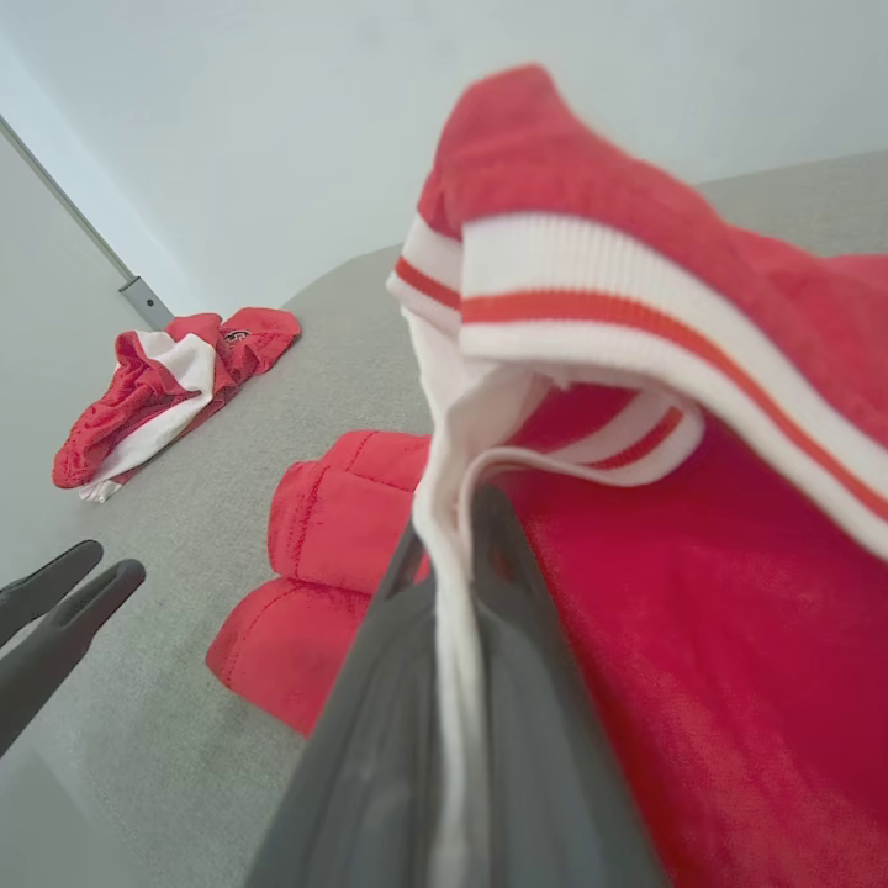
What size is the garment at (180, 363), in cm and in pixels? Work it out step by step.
True size ~ 20.3 cm
Edges: (54, 463), (251, 308)
Size in the image = sqrt((251 - 54)**2 + (463 - 308)**2) = 251 px
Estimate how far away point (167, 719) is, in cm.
26.5
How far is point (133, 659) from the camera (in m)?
0.307
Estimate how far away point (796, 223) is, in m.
0.284
